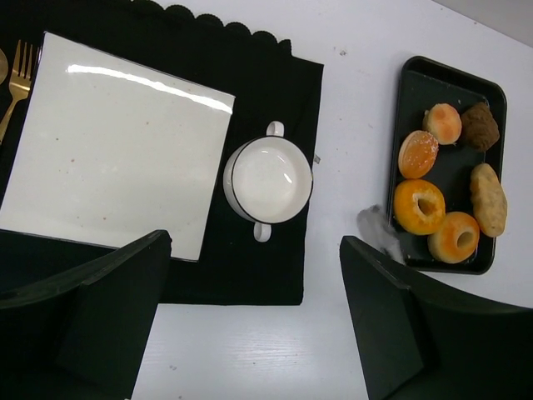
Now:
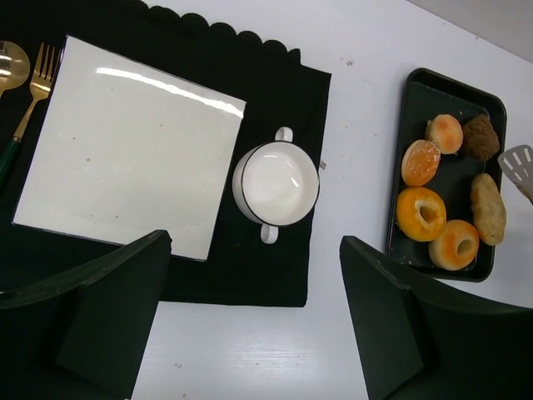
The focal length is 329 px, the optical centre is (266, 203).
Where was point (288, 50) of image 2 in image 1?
[278, 41]
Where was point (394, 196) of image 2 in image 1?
[391, 189]
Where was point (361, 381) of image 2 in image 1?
[360, 377]
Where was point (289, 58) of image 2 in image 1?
[279, 50]
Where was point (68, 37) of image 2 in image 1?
[46, 33]
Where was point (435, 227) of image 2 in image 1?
[433, 219]
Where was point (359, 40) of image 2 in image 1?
[352, 29]
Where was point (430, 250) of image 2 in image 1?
[429, 243]
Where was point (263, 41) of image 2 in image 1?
[252, 32]
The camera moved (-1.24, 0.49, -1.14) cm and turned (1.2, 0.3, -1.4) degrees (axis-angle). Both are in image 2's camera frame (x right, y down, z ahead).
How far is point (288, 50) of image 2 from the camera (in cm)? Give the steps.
Same point in image 1: (278, 41)
Lens distortion: small
Corrected for the turn = (278, 41) rotated by (-1.2, -0.3, 1.4) degrees = (280, 50)
Disparity in x = 280 − 288 = -8 px, too small to triangulate
Depth by eye ≈ 47.4 cm
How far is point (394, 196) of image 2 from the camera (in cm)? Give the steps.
Same point in image 1: (391, 189)
Lens distortion: small
Corrected for the turn = (391, 189) rotated by (-1.2, -0.3, 1.4) degrees = (389, 199)
Disparity in x = 389 − 394 = -5 px, too small to triangulate
Depth by eye ≈ 51.5 cm
